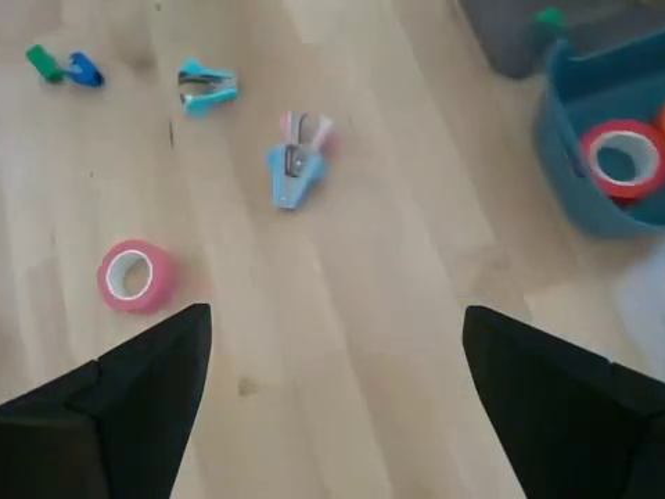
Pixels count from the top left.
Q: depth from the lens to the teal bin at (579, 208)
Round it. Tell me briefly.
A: The camera is 33 cm from the teal bin at (579, 208).
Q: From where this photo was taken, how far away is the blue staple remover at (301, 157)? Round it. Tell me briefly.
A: The blue staple remover at (301, 157) sits about 38 cm away.
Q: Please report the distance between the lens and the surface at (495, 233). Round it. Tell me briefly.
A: Roughly 37 cm from the viewpoint.
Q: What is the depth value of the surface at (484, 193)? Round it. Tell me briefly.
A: The depth is 38 cm.
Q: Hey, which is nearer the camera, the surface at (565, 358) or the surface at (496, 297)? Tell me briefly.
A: The closer one is the surface at (565, 358).
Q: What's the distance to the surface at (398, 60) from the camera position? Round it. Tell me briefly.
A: Somewhere near 41 cm.
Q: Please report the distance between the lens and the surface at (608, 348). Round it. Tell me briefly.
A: It's roughly 34 cm from the lens.
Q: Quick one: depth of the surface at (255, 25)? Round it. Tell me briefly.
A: It's about 44 cm away.
